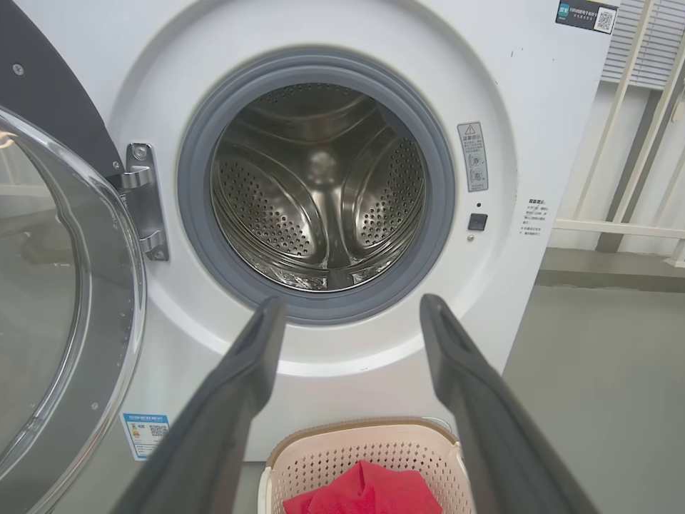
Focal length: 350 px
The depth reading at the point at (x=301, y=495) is 19.9 inches.
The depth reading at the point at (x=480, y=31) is 13.7 inches.
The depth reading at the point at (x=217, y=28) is 14.2 inches.
